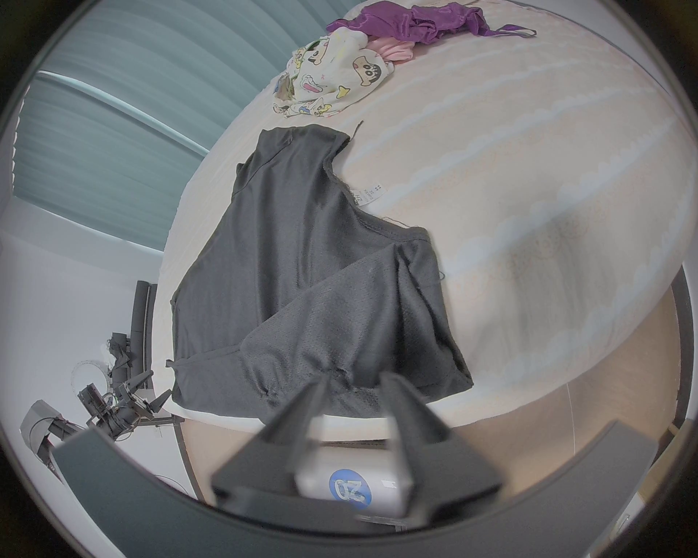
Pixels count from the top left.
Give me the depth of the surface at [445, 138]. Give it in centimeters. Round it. 13 cm
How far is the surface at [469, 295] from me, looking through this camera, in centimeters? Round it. 10 cm
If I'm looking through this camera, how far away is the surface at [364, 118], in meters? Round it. 0.19 m
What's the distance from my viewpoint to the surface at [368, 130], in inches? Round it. 7 in
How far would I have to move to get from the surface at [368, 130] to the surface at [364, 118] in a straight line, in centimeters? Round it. 3 cm
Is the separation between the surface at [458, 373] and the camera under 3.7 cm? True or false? false
